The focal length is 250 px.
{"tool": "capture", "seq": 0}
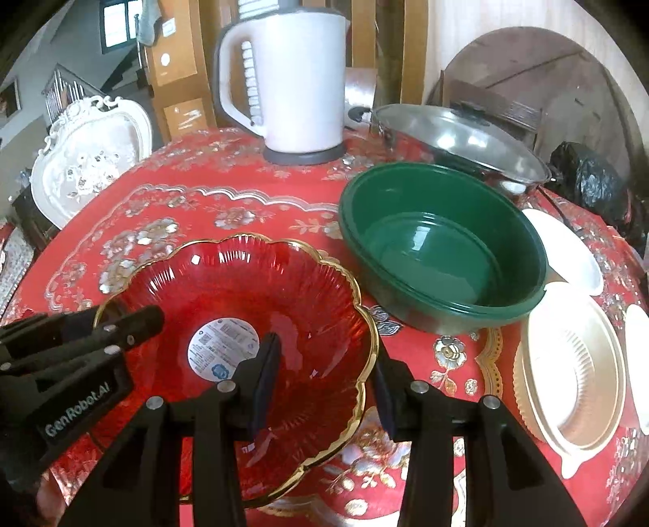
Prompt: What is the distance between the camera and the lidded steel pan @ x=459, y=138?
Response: ~319 mm

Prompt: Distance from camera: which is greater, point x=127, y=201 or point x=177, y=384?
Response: point x=127, y=201

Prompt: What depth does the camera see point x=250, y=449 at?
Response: ~89 mm

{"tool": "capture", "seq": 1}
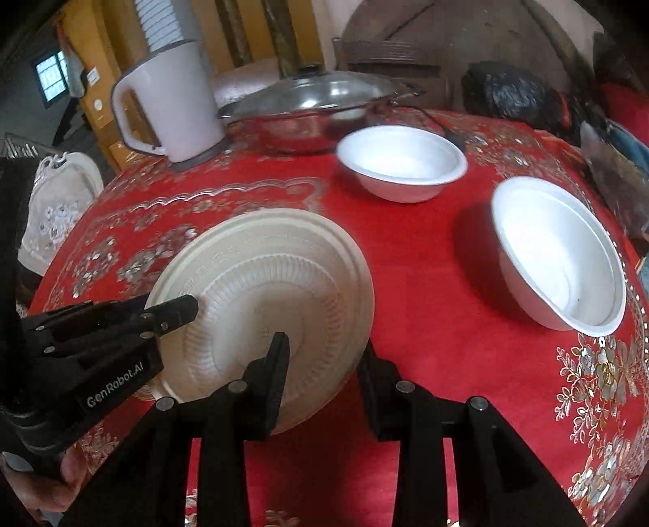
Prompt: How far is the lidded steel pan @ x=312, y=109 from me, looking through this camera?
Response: ~234 mm

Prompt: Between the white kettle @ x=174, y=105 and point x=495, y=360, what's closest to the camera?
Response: point x=495, y=360

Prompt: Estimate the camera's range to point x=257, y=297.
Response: ~181 mm

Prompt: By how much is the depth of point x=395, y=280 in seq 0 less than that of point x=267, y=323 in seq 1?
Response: 43 mm

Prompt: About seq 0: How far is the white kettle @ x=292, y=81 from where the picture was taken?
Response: ~254 mm

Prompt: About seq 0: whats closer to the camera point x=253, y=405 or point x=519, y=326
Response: point x=253, y=405

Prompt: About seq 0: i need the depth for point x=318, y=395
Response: ~105 mm

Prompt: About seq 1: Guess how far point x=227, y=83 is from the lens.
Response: ~692 mm

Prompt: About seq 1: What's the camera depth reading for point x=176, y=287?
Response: ~159 mm

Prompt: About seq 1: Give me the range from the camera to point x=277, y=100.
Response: ~360 mm

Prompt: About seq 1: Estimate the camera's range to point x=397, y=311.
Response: ~173 mm

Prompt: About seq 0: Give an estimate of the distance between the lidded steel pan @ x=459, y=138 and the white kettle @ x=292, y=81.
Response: ~271 mm

